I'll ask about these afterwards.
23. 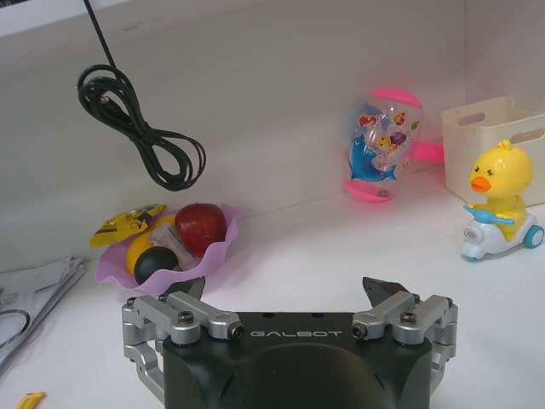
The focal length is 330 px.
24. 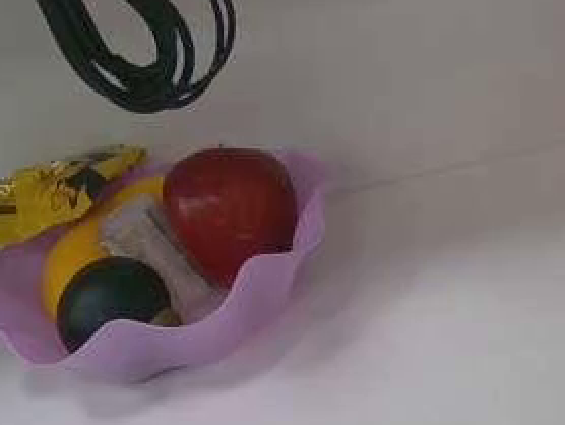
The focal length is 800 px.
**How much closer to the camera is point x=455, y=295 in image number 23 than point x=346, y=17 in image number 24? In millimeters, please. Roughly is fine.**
183 millimetres

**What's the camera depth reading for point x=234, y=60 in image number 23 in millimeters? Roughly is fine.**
506 millimetres

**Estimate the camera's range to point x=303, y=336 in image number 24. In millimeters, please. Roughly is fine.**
427 millimetres

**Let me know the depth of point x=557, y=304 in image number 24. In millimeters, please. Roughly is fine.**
384 millimetres

